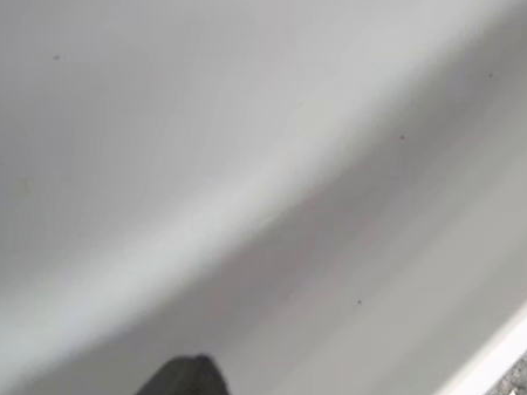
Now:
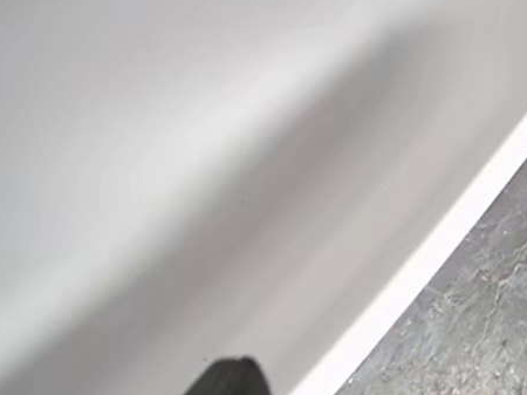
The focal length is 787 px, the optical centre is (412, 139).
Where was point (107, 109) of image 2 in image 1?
[267, 30]
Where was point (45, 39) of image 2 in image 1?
out of view
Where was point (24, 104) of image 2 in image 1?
[186, 22]
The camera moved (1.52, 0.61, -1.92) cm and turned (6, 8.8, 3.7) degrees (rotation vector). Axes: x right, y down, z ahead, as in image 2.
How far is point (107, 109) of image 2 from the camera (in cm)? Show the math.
In image 1: (267, 30)
Lens distortion: small, but non-square pixels can throw off triangulation
Estimated depth ≈ 23.4 cm
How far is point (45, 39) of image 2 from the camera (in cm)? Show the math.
In image 1: out of view, so can't triangulate
Estimated depth ≈ 22.9 cm
